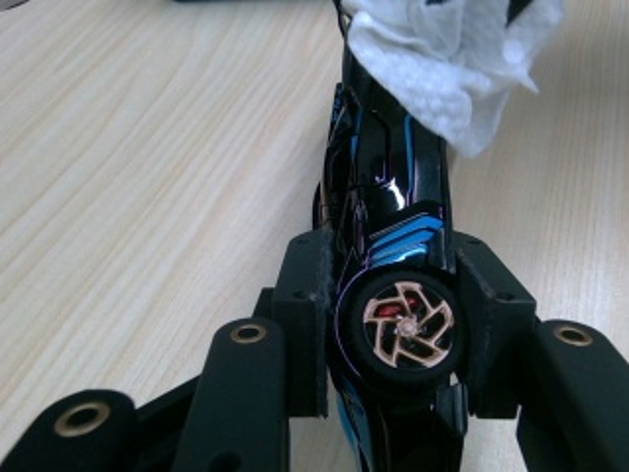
camera to the wipe at [451, 59] distance pls -> About 8.5 centimeters.
distance from camera to the black toy car at [392, 197]? -> Maybe 9.1 centimeters.
In this picture, how far from the camera is the surface at [488, 321]? -> It's 6.8 centimeters away.
Tell me which of the surface at [219, 370] and the surface at [567, 154] is more distant from the lens. -> The surface at [567, 154] lies farther out.
From the camera's point of view, is the surface at [242, 231] more than 34 centimeters away? -> no
